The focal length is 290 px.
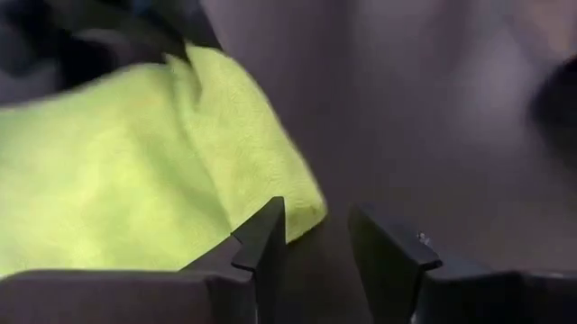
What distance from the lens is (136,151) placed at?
178mm

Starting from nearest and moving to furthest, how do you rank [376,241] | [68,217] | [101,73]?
[376,241] < [68,217] < [101,73]

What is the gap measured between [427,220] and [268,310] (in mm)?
142

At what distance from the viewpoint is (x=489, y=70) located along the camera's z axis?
9.20 inches

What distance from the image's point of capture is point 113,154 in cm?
17.5

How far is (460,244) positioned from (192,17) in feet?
0.723

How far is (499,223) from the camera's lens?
0.605 feet

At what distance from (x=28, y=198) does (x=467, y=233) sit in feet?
0.852

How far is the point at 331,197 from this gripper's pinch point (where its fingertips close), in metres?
0.076

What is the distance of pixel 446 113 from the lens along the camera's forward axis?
215mm

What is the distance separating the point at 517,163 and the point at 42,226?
0.299 meters

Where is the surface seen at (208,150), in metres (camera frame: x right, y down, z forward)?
(-0.051, -0.009, 0.181)

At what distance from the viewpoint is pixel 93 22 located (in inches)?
6.78

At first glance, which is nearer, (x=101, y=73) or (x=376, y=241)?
(x=376, y=241)

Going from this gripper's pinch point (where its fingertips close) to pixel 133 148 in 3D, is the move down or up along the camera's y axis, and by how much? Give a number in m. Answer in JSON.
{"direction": "up", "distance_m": 0.029}

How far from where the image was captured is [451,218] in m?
0.184

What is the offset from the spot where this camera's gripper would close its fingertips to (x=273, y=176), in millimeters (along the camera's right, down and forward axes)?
(-20, -12, 55)

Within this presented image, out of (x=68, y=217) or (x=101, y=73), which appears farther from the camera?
(x=101, y=73)

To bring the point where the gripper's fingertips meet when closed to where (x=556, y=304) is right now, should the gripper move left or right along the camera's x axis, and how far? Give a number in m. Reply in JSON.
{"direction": "right", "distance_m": 0.022}

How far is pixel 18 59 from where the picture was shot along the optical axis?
0.613 feet

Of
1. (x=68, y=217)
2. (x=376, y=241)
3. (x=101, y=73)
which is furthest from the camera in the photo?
(x=101, y=73)

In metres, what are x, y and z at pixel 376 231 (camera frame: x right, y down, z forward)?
(0.023, 0.019, 0.080)

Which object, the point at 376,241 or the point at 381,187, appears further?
the point at 381,187

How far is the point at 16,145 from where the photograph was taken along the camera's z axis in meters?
0.174

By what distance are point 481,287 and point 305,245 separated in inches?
5.26

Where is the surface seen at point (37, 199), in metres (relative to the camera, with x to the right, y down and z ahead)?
(-0.143, 0.020, 0.162)

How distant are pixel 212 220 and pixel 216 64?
3.89 inches
